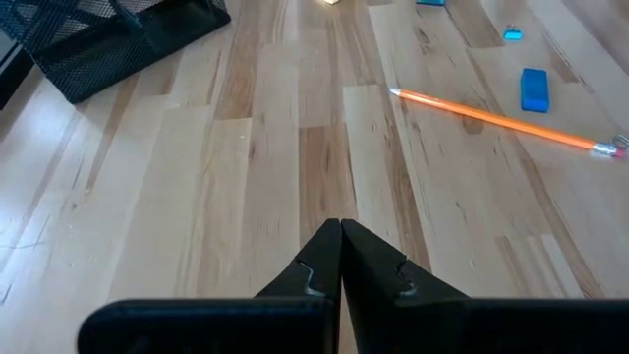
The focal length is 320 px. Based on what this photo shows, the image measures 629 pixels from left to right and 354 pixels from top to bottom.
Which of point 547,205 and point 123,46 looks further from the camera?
point 123,46

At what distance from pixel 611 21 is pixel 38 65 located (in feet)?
2.007

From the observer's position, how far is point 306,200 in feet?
0.828

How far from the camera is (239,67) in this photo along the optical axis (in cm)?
35.2

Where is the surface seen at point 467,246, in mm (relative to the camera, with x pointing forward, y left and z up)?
(222, -106, -47)

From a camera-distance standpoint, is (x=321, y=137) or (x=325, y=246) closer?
(x=325, y=246)

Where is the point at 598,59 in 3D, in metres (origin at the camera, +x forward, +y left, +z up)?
(0.314, -0.280, 0.120)

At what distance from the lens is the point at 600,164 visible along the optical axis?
0.821 ft

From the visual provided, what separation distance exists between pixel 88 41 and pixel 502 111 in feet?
1.426

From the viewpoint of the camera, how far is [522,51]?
329 mm

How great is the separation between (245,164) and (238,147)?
0.068 feet

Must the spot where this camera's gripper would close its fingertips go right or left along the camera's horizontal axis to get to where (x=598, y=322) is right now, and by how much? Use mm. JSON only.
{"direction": "right", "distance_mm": 22}

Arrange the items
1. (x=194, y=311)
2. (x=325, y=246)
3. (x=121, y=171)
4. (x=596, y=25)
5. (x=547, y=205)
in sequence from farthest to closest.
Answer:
(x=596, y=25) → (x=121, y=171) → (x=547, y=205) → (x=325, y=246) → (x=194, y=311)

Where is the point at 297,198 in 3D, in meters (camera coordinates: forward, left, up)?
(0.253, 0.015, -0.015)

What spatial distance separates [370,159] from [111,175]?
228mm

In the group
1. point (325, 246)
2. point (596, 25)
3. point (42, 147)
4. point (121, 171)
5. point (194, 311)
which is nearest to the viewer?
point (194, 311)

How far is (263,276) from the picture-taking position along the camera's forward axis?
22.0 cm

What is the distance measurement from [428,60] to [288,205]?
8.55 inches

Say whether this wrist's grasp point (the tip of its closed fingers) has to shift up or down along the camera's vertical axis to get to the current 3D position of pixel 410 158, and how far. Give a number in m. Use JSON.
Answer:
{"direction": "up", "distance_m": 0.037}

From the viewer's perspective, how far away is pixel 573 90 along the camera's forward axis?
29.4 centimetres

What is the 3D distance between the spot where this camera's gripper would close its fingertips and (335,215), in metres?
0.133

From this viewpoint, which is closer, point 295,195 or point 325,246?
point 325,246

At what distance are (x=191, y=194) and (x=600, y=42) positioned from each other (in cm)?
43.0

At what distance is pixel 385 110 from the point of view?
0.299 m

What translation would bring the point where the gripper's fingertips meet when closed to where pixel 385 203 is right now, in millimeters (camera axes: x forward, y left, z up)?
(136, -43, 1)

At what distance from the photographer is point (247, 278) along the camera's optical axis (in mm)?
221

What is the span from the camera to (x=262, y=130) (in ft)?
0.975
